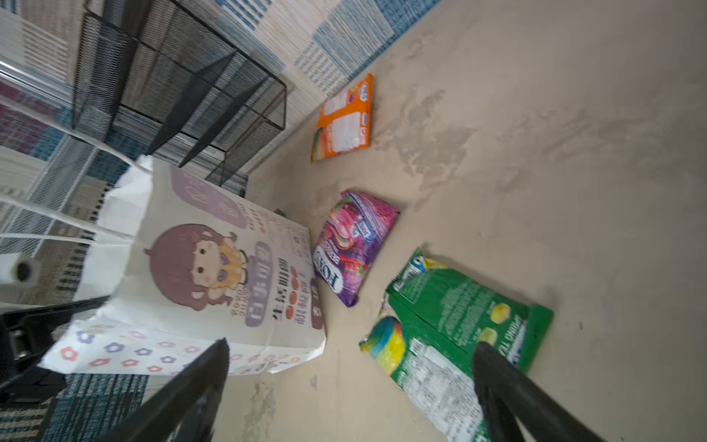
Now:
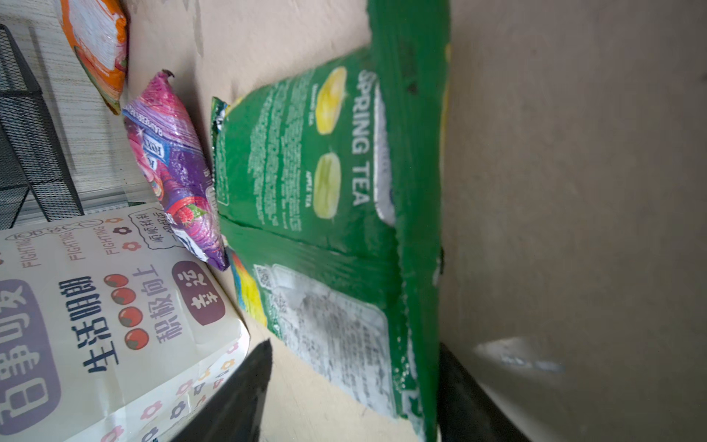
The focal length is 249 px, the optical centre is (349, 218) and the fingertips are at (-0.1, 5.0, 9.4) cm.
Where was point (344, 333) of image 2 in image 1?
[461, 396]
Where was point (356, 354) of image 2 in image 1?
[465, 408]
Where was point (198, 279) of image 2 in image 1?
[317, 295]
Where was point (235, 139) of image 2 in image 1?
[435, 283]
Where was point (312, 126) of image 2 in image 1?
[488, 315]
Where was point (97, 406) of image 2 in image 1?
[266, 337]
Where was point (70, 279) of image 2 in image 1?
[282, 259]
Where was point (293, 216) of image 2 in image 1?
[463, 338]
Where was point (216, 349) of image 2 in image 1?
[310, 347]
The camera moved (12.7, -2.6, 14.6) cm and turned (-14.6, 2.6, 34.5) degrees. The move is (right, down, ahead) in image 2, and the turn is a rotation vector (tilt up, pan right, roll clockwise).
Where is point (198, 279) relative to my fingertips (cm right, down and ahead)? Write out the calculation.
Same point in image 1: (317, 295)
Lens distortion: small
Without the rotation = (317, 295) rotated by (14.6, -2.6, -34.5) degrees = (337, 240)
Disparity in x = 337 - 198 = 139 px
Pixels from centre = 337 - 349 = -12 px
Depth = (focal length · move right - pixels from centre · move ahead) / disparity = (249 · 12.7 - (-12) · 14.6) / 139 = (3162.3 - (-175.2)) / 139 = 3337.5 / 139 = 24.0 cm
Right of the camera ≈ -14.6 cm
Down from the camera ≈ 5.5 cm
From the fingertips = (right, down, depth) - fingertips = (-14.6, 5.5, 24.0) - (-0.1, 5.0, 9.4) = (-14.5, 0.5, 14.6) cm
If I closed now, would that point be between the fingertips? no
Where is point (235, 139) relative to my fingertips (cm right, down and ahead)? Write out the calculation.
Same point in image 1: (435, 283)
Lens distortion: small
Without the rotation = (435, 283) rotated by (14.6, -2.6, -34.5) degrees = (425, 166)
Disparity in x = 425 - 235 = 190 px
Pixels from centre = 425 - 349 = 76 px
Depth = (focal length · move right - pixels from centre · move ahead) / disparity = (249 · 12.7 - 76 · 14.6) / 190 = (3162.3 - 1109.6) / 190 = 2052.7 / 190 = 10.8 cm
Right of the camera ≈ -5.0 cm
Down from the camera ≈ -3.2 cm
From the fingertips = (right, down, depth) - fingertips = (-5.0, -3.2, 10.8) - (-0.1, 5.0, 9.4) = (-4.9, -8.2, 1.4) cm
If I closed now, would that point be between the fingertips? no
